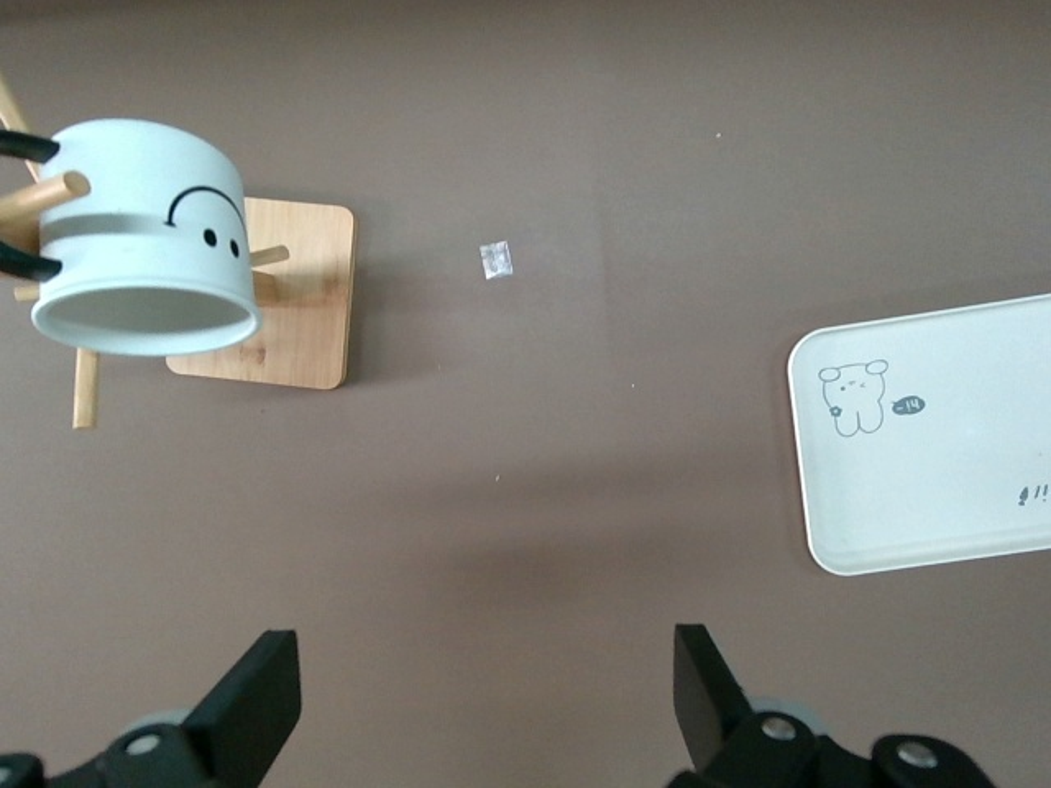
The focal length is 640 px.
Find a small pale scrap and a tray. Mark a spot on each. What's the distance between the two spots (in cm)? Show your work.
Small pale scrap: pixel (495, 253), depth ≈ 55.1 cm
Tray: pixel (922, 411), depth ≈ 54.6 cm
Offset in the image plane ≈ 39.4 cm
Depth offset = 55.1 - 54.6 = 0.5 cm
Straight-line distance = √(offset in the image plane² + depth offset²) = √(39.4² + 0.5²) = 39.4 cm
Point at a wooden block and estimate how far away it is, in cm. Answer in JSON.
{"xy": [301, 345], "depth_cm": 55.4}
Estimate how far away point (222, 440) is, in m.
0.58
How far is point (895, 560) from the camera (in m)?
0.56
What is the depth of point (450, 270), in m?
0.55
